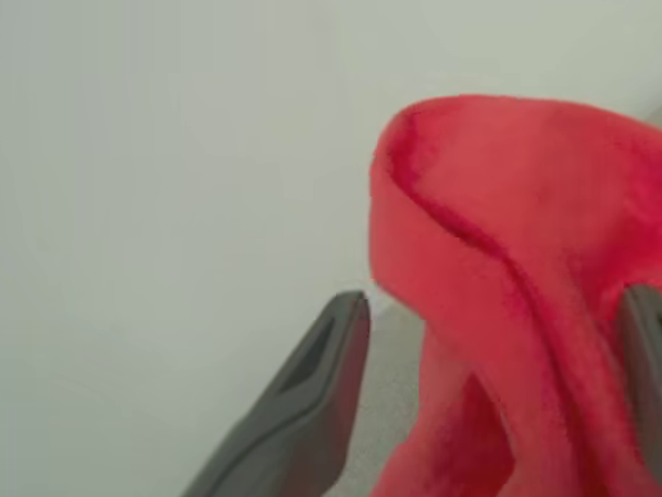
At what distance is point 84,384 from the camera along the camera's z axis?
0.364 metres

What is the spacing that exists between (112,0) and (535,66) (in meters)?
0.234

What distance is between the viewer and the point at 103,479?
395 millimetres

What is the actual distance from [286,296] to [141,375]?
0.292 feet

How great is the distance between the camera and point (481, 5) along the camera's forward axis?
35.8 cm

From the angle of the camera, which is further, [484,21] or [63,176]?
[484,21]

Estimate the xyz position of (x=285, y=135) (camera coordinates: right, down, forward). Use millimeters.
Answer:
(-22, -59, 349)

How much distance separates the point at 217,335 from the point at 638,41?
0.328 m

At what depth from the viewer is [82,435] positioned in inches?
14.84

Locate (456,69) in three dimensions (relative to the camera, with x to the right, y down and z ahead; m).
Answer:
(0.072, -0.103, 0.369)

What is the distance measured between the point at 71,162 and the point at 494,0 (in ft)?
0.766

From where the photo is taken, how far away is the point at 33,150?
0.307 metres

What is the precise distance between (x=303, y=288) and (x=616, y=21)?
0.857 feet

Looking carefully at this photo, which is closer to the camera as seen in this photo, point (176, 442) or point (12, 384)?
point (12, 384)

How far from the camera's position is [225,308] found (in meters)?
0.378

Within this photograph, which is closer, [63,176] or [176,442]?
[63,176]

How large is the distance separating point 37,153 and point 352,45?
15.4cm

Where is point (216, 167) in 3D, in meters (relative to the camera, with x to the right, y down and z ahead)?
(-0.056, -0.040, 0.341)

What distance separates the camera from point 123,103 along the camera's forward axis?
0.313 metres

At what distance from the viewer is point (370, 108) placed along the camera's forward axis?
1.181 feet

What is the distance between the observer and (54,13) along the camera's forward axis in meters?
0.288
